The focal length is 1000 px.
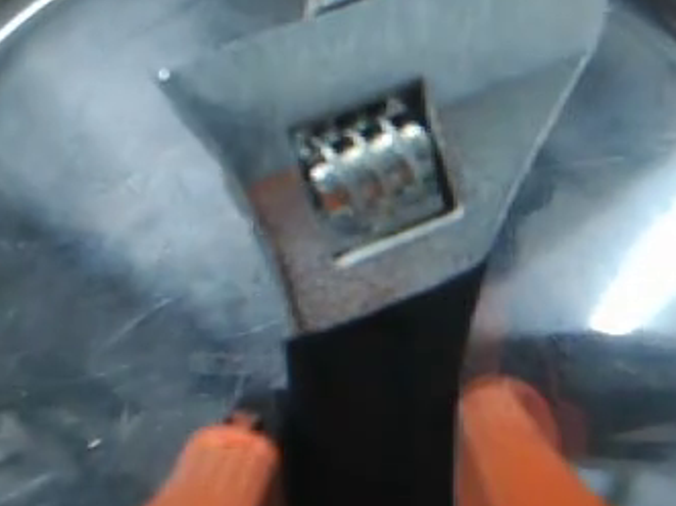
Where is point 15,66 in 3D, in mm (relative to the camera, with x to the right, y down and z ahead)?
(-55, -32, 175)

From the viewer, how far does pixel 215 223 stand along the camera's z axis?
0.558ft

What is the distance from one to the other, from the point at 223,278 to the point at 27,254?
1.35 inches

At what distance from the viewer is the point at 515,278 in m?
0.17

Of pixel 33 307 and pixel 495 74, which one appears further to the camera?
pixel 33 307

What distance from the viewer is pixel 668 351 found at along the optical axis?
16.4cm

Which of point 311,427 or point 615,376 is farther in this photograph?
point 615,376

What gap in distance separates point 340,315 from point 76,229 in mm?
76

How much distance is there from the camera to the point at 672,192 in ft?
0.53

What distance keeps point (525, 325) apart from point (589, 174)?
0.03 metres

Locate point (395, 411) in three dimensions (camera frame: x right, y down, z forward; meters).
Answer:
(0.007, 0.018, 0.115)

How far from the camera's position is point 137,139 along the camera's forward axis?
17.2 centimetres

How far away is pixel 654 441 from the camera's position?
0.16 metres

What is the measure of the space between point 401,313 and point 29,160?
88 millimetres

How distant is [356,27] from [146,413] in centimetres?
9.0

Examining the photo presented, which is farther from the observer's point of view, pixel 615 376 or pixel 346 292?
pixel 615 376

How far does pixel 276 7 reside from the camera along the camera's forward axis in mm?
167

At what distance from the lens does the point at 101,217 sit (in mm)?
173

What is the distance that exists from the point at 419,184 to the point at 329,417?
0.03 m

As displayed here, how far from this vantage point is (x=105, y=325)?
174mm

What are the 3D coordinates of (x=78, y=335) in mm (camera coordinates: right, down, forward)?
(-44, 14, 174)
